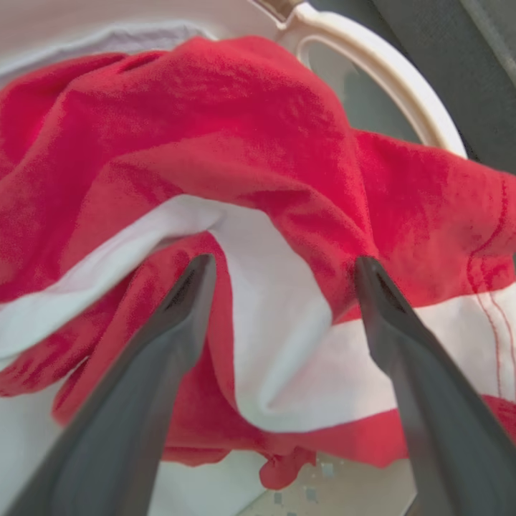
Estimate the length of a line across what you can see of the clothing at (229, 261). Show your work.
True span ≈ 13.1 cm
Endpoints: (229, 40), (230, 449)
Span in pixels = √((230 - 229)² + (449 - 40)²) = 409 px
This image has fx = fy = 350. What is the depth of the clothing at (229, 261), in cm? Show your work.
Depth = focal length · true span / span in pixels = 350 · 13.1 / 409 = 11.2 cm
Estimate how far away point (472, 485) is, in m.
0.052
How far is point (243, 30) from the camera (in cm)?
13.6
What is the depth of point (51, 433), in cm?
16.2
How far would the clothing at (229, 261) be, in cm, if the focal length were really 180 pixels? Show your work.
Depth = focal length · true span / span in pixels = 180 · 13.1 / 409 = 5.8 cm
